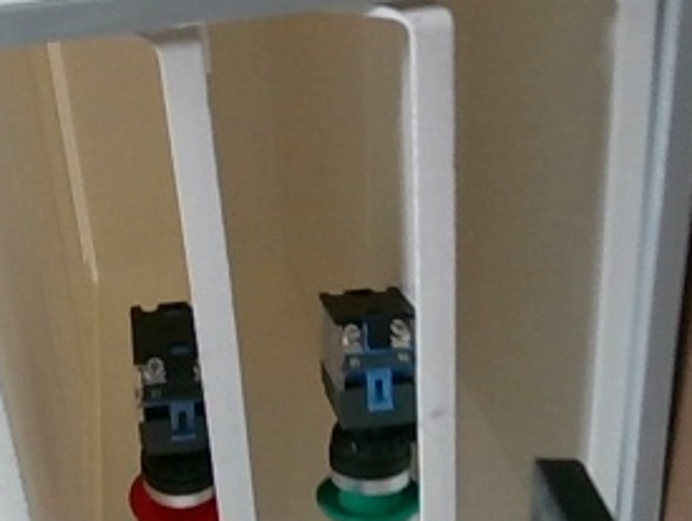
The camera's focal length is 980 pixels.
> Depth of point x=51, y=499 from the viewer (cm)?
31.7 centimetres
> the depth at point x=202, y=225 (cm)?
26.6 centimetres
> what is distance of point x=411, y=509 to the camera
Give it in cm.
35.2 centimetres
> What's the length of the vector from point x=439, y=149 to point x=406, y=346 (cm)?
8.4 centimetres
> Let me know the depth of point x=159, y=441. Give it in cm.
32.8 centimetres
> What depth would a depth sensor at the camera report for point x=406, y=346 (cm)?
33.3 centimetres
